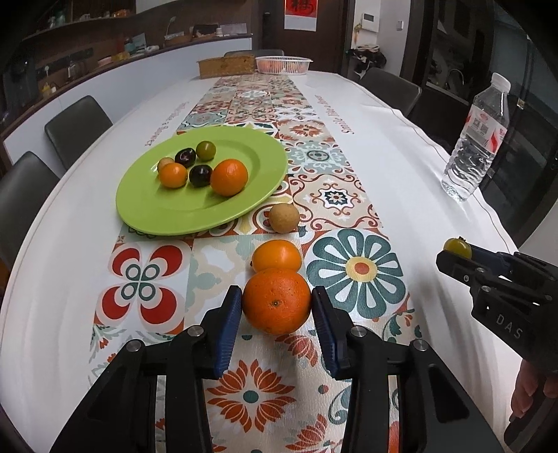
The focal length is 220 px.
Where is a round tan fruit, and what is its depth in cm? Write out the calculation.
Position in the image: (283, 218)
Edges: (267, 218), (300, 218)
Apparent size = 300 − 267 = 33 px
Real size ≈ 2.9 cm
Depth = focal length × real size ÷ apparent size = 220 × 2.9 ÷ 33 = 19.3 cm
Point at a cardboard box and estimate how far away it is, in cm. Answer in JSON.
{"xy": [226, 66], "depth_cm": 71.7}
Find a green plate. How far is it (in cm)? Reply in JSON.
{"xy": [167, 216], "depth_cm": 19.3}
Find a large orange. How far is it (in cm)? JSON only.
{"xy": [276, 300], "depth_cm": 10.7}
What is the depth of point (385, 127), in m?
0.394
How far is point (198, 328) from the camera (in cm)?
7.5
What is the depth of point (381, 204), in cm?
22.9
